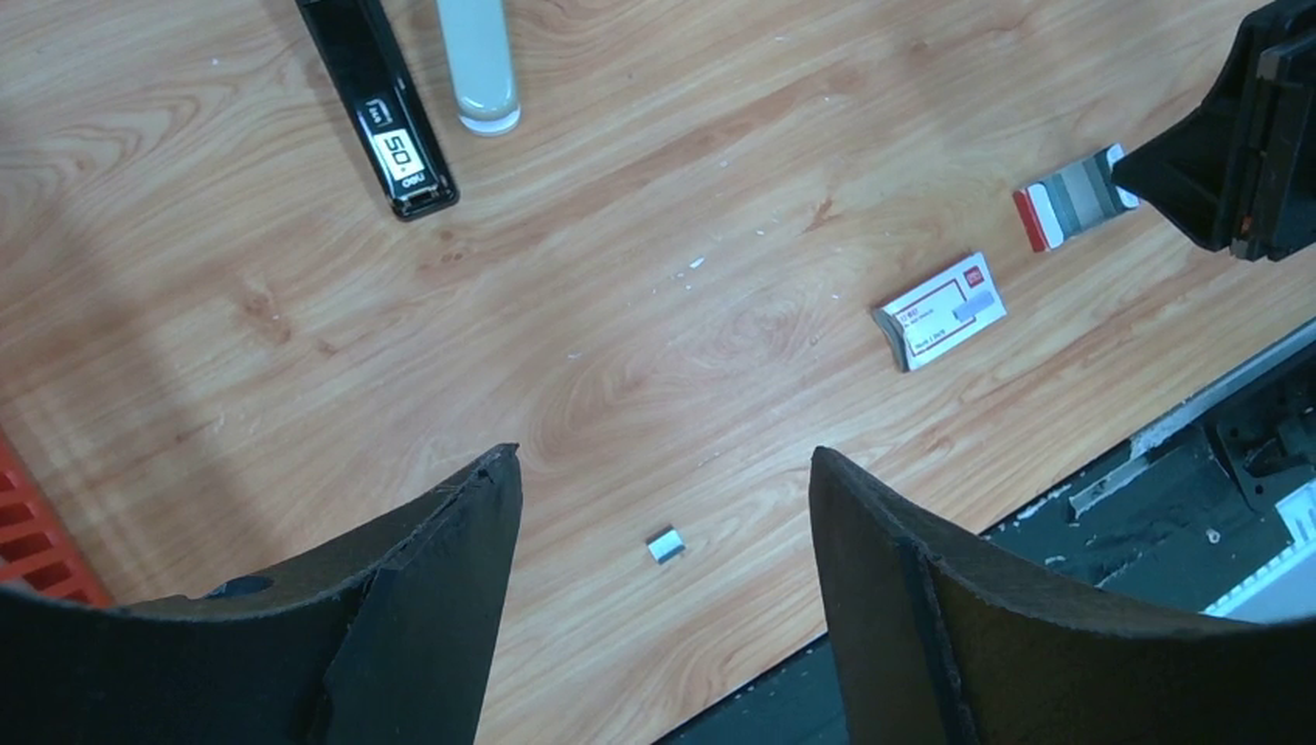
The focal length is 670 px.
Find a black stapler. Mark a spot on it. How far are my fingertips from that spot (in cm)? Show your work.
Where the fingertips would meet: pixel (663, 457), depth ≈ 14.9 cm
Black stapler: pixel (377, 101), depth ≈ 28.1 cm
Forward = object depth - fingertip depth = 28.1 - 14.9 = 13.2 cm
Right of the fingertips ≈ -12.2 cm
Down from the fingertips ≈ -13.4 cm
Total distance = √(forward² + right² + down²) = √(13.2² + (-12.2)² + (-13.4)²) = 22.4 cm
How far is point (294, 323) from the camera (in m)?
0.314
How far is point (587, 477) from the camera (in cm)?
34.2
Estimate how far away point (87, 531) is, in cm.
30.0
